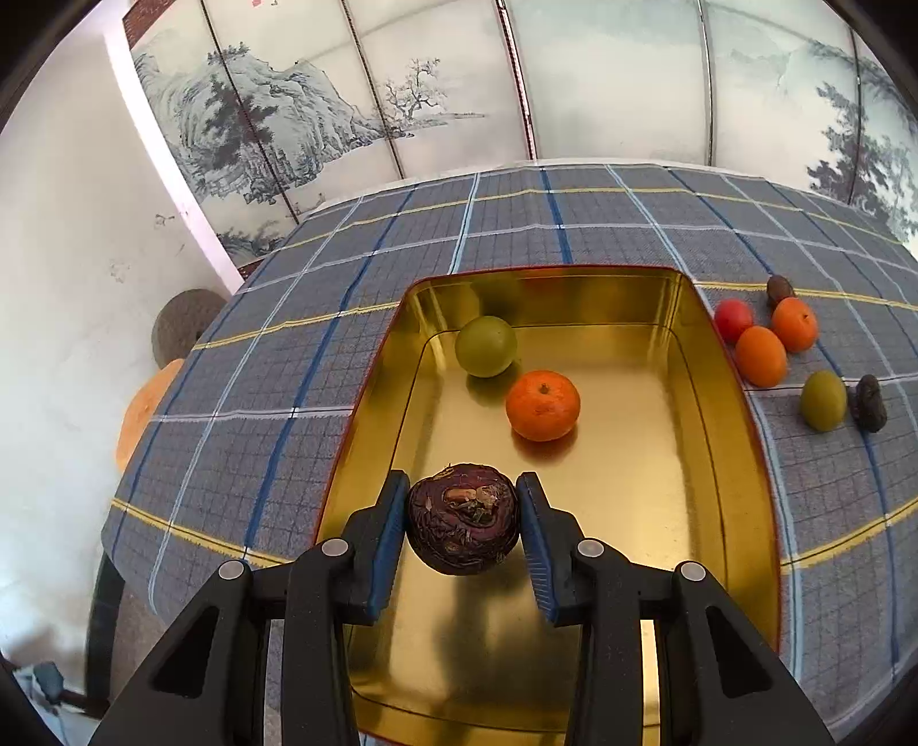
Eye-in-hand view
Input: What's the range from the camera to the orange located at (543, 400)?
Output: 16.6 centimetres
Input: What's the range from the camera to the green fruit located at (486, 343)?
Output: 20.0 centimetres
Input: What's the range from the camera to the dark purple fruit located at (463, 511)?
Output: 9.6 centimetres
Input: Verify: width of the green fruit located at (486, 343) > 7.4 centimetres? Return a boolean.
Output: False
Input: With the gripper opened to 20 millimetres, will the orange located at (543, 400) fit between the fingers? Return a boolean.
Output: False
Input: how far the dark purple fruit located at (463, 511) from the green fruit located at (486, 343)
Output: 12.1 centimetres
